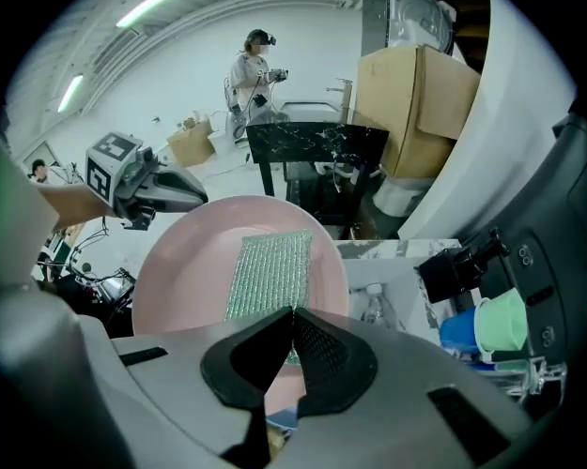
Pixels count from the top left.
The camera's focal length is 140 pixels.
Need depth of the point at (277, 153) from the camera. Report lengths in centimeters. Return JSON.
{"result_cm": 48.5}
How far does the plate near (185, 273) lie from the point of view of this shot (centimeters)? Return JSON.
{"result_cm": 16.8}
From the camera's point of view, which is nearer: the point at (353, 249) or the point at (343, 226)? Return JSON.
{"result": "point at (353, 249)"}
